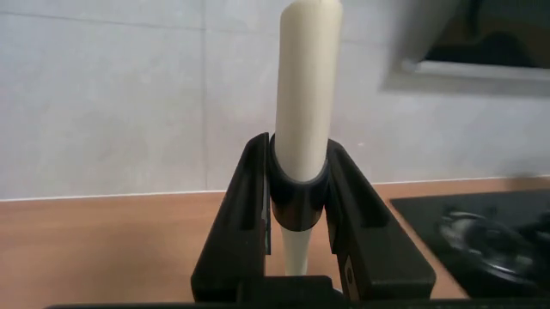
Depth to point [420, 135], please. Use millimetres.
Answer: 828
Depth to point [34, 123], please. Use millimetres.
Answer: 561
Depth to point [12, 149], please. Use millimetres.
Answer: 581
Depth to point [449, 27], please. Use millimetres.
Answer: 548
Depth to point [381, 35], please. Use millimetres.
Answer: 626
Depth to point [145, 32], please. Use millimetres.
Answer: 515
